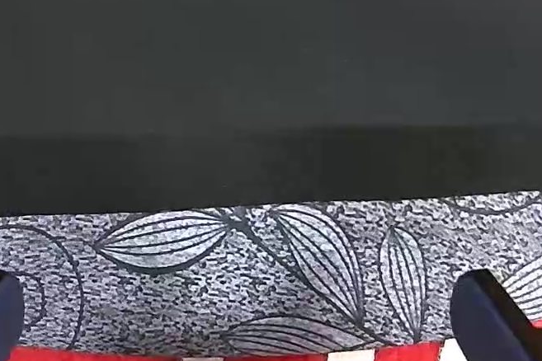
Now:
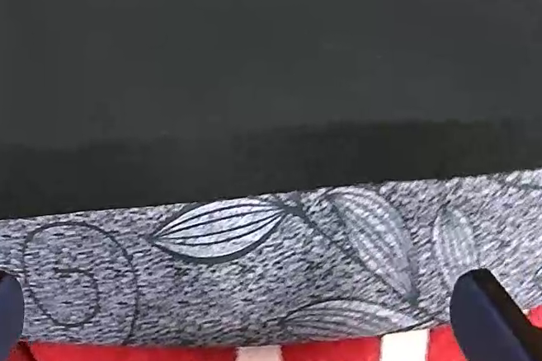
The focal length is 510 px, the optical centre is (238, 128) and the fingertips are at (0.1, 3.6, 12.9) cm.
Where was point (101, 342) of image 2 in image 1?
[46, 345]
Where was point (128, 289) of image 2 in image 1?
[73, 295]
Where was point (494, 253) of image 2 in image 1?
[443, 277]
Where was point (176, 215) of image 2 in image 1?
[121, 224]
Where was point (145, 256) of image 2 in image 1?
[90, 263]
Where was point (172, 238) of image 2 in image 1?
[116, 247]
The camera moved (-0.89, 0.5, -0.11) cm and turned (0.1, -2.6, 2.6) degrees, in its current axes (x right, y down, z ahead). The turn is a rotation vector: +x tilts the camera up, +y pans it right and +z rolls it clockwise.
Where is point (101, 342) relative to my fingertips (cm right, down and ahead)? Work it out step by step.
In image 1: (46, 345)
Lens distortion: too large to triangulate
Estimated depth ≈ 16.3 cm
Right of the camera ≈ -4.8 cm
Down from the camera ≈ 7.5 cm
Offset = (right, down, depth) − fingertips = (-4.8, 7.5, 16.3) − (0.1, 3.6, 12.9) = (-4.9, 3.9, 3.4) cm
Between the fingers? no
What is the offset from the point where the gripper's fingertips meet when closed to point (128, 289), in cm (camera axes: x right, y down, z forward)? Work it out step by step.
In image 1: (73, 295)
Lens distortion: too large to triangulate
Estimated depth ≈ 16.4 cm
Right of the camera ≈ -3.7 cm
Down from the camera ≈ 5.5 cm
Offset = (right, down, depth) − fingertips = (-3.7, 5.5, 16.4) − (0.1, 3.6, 12.9) = (-3.8, 1.9, 3.5) cm
Between the fingers? no
